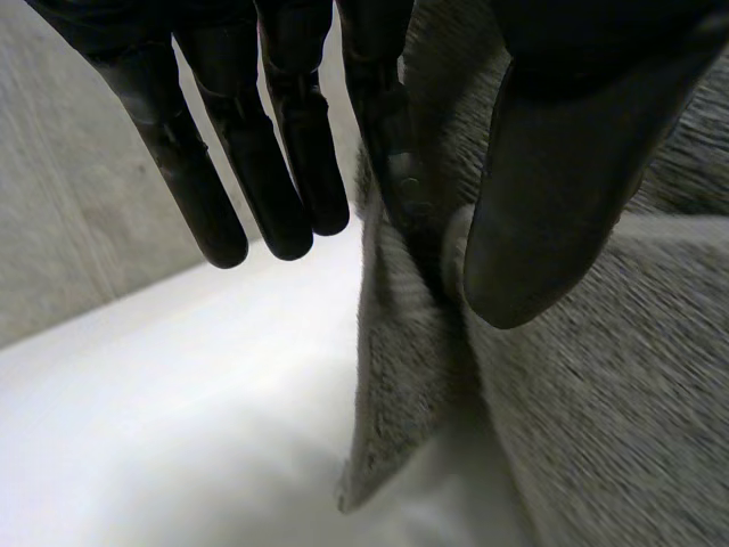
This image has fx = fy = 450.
depth to pixel x=212, y=288 = 53.8 centimetres
pixel x=1, y=315 depth (from camera) = 51.4 centimetres
pixel x=10, y=123 depth beyond pixel x=160, y=496 = 26.8 centimetres
lens-to-pixel x=1, y=235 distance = 50.6 centimetres
distance from camera to pixel x=221, y=409 = 28.9 centimetres
pixel x=127, y=376 depth value = 37.1 centimetres
straight-line distance pixel x=127, y=376 to pixel x=221, y=409 = 13.3 centimetres
